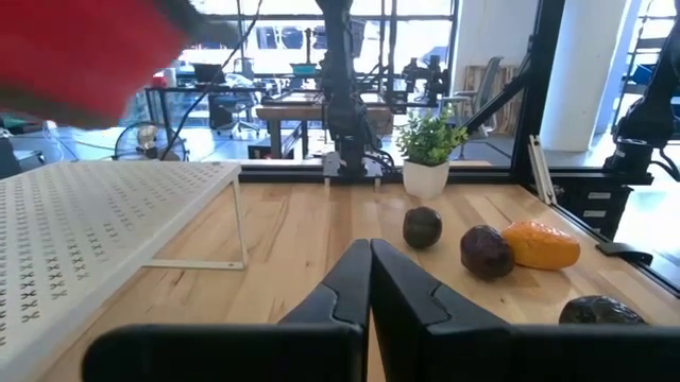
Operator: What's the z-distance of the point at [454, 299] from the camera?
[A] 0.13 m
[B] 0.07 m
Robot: [B]
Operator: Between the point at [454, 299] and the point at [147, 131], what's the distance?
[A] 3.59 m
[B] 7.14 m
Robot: [A]
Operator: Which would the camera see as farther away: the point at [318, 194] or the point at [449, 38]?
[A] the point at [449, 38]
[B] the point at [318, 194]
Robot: [A]
